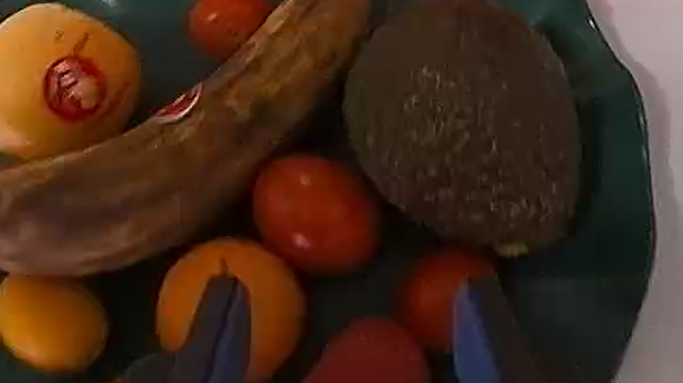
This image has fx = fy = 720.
To fit around the small red tomato located at (319, 214), the fingers should spread 3.4 centimetres.
The range from the camera to the brown banana is 18.1 centimetres.
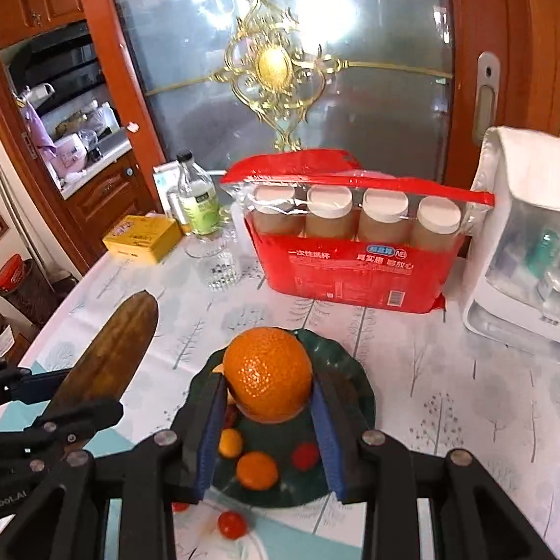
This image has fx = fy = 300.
To fit around the orange located at (268, 371), the fingers should spread 3.3 centimetres.
The range from the camera to the red box located at (401, 278) is 36.6 centimetres.
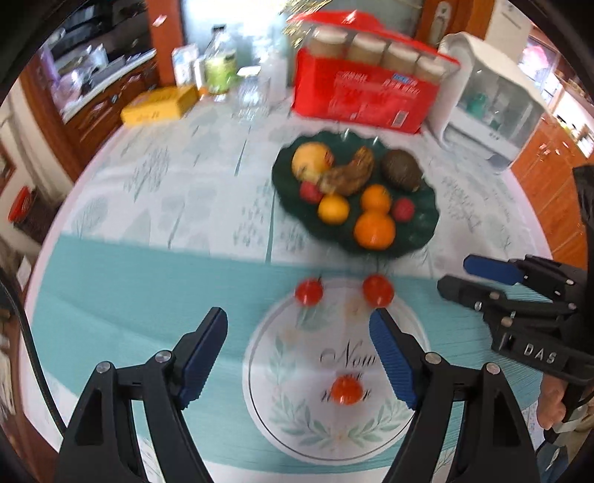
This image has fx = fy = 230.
To fit around the yellow fruit located at (333, 208), the fingers should spread 3.7 centimetres.
The range from the camera to the yellow fruit located at (333, 208) is 25.7 centimetres.
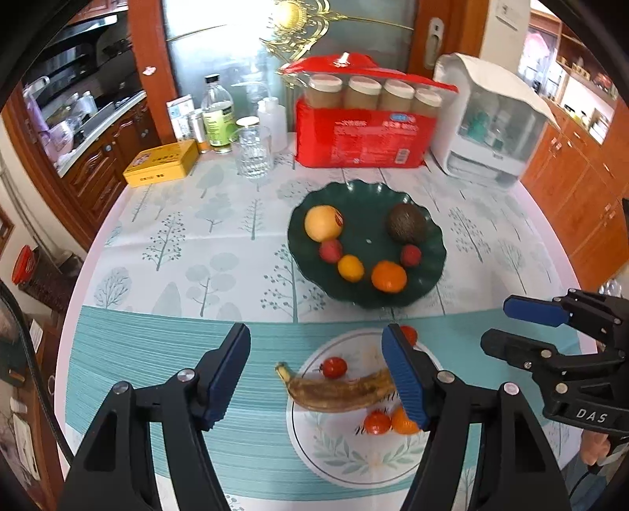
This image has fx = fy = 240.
To fit around the large yellow fruit located at (324, 220), the fingers should spread 5.4 centimetres.
The range from the camera to the white plate is 21.8 centimetres.
